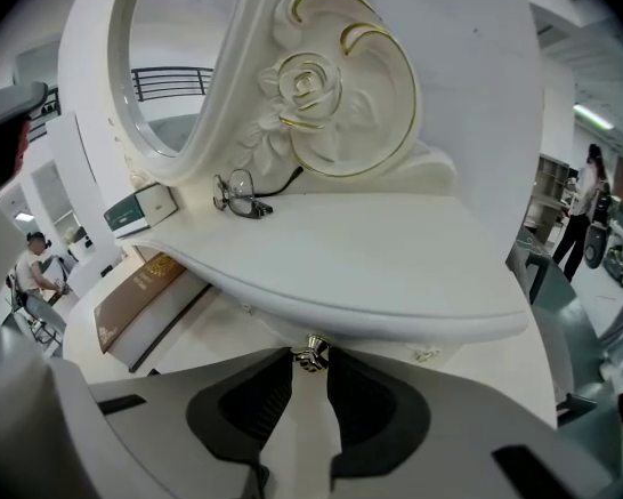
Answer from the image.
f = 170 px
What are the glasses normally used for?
They are worn over the eyes, usually to help someone see more clearly.
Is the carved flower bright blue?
No, the carved flower is white with gold trim.
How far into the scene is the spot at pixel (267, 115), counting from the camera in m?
About 0.156 metres.
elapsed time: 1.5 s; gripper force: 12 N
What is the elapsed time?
1.5 s
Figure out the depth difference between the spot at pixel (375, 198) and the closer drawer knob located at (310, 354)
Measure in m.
Close to 0.057 metres.
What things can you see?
In view are a white vanity with a mirror and carved rose, a pair of glasses, a small green and white box, a thick brown book, a metallic knob, gripper jaws and two people in the background.
